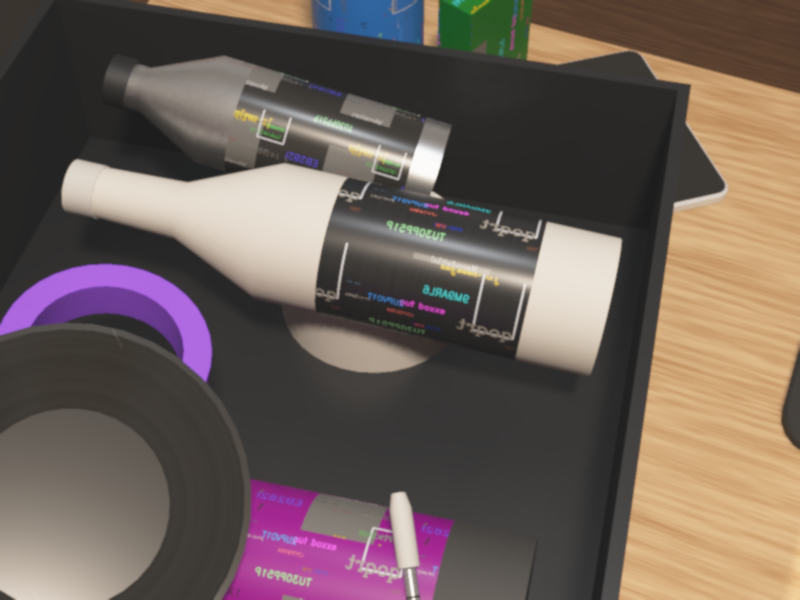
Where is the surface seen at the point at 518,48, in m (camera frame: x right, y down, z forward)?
(0.085, -0.180, 0.933)

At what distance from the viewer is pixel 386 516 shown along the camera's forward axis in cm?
61.2

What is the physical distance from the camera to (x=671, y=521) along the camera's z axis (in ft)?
2.319

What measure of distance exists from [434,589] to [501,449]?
16.5cm

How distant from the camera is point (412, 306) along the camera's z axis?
678 millimetres

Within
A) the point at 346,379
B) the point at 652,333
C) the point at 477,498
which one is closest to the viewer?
the point at 652,333

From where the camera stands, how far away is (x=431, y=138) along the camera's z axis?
0.737 meters

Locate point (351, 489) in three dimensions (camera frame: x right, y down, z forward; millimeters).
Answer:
(-27, 104, 717)

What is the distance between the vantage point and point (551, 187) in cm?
83.7

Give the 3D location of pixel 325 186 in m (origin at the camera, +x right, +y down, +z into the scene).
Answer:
(-0.039, -0.060, 0.690)

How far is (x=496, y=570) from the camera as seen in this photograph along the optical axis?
586mm

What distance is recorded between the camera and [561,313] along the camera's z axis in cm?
66.4

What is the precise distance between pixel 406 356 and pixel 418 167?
0.368ft

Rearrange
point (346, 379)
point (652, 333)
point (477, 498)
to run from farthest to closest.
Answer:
point (346, 379)
point (477, 498)
point (652, 333)

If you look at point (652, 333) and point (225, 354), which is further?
point (225, 354)

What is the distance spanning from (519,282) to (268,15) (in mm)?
424

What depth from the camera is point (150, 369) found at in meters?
0.601

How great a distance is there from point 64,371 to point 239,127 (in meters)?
0.196

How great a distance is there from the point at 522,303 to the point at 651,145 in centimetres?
18.2

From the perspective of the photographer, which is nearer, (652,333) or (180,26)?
(652,333)

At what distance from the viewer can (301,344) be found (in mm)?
781

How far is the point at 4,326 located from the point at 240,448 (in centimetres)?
13.7
